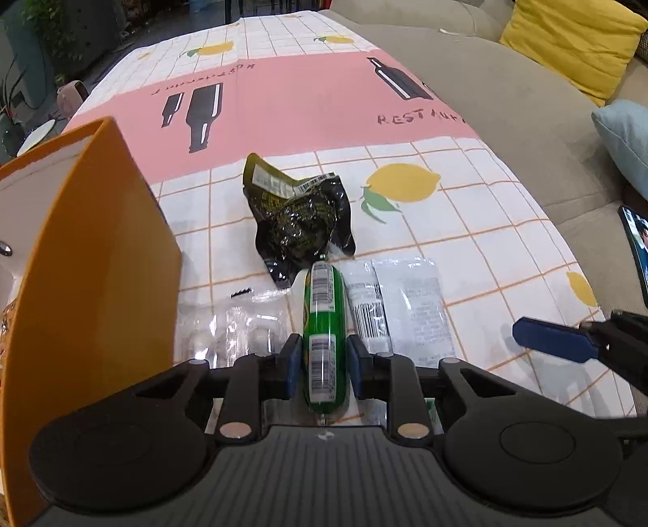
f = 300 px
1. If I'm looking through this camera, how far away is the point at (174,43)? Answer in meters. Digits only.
0.521
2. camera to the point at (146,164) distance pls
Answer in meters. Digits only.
0.256
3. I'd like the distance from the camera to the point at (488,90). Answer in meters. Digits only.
0.379
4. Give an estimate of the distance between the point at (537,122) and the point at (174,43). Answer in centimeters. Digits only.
79.7
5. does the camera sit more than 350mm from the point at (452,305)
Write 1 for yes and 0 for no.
0
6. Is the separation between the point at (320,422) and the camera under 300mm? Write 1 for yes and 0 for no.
1
